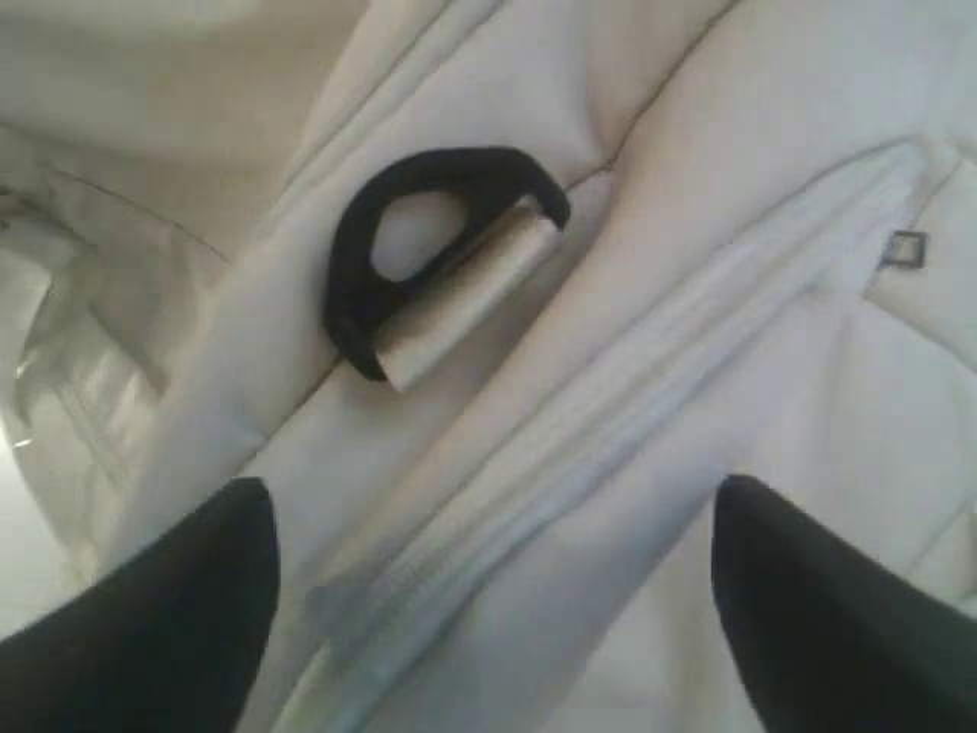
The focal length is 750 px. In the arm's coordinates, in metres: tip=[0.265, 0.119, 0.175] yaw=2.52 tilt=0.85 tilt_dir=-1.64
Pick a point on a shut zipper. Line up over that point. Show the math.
Shut zipper: pixel (611, 413)
Spot straight below the gripper: (496, 545)
Gap right in the image ~ 0.020 m
Gap up in the image ~ 0.019 m
Image right, in the arm's axes = (cos(yaw), sin(yaw)) = (cos(2.52), sin(2.52)) = (-0.813, 0.582)
Image up, in the arm's axes = (-sin(yaw), cos(yaw)) = (-0.582, -0.813)
Move = gap right * image right + gap up * image up = 0.020 * (-0.813, 0.582) + 0.019 * (-0.582, -0.813) = (-0.027, -0.004) m
Target = tip + move = (0.265, 0.119) + (-0.027, -0.004) = (0.238, 0.115) m
Distance to move = sqrt((-0.027)**2 + (-0.004)**2) = 0.027 m
Lined up already (within 0.02 m)? 0.027 >= 0.02, so no
